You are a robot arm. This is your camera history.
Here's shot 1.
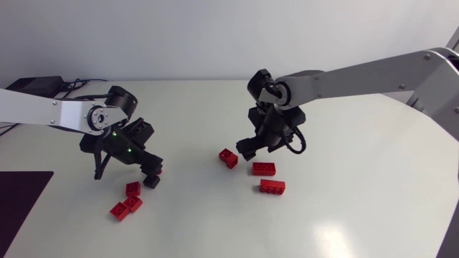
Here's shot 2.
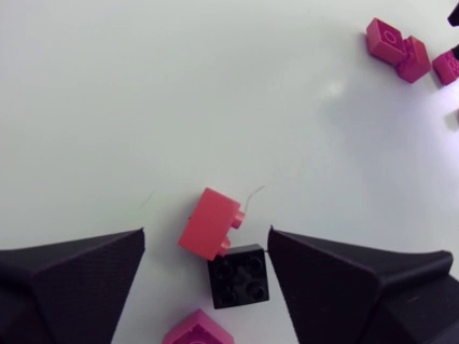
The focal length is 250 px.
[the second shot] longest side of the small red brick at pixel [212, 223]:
3.2 cm
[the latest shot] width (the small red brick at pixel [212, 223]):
2.0 cm
